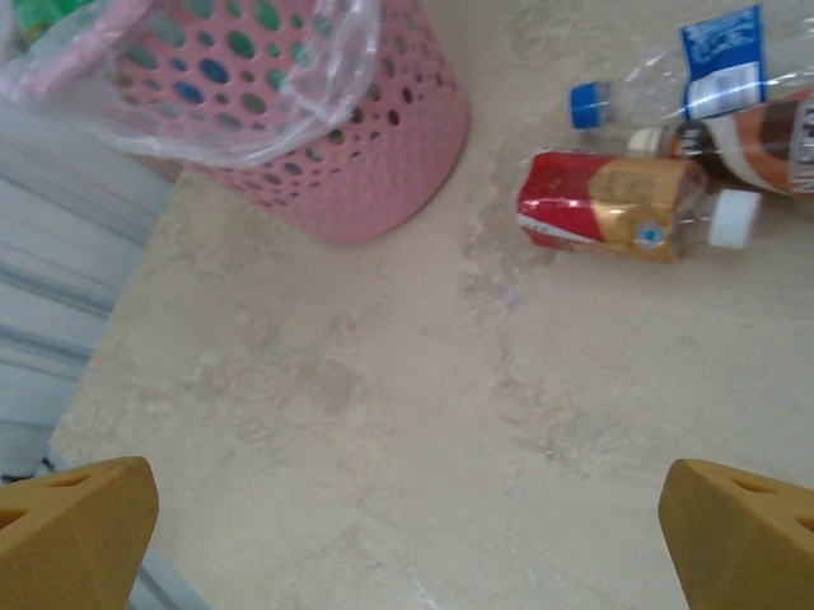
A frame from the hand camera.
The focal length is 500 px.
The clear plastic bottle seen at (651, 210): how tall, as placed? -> It stands 5.9 centimeters high.
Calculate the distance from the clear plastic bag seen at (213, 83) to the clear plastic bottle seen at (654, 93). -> My estimate is 27.1 centimeters.
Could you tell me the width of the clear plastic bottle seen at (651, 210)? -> roughly 5.4 centimeters
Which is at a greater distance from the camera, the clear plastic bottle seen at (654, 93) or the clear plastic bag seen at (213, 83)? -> The clear plastic bottle is the farther one.
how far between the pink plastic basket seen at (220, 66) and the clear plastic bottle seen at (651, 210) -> ~24.0 centimeters
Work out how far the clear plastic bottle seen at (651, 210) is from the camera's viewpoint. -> Depth: 26.9 centimeters.
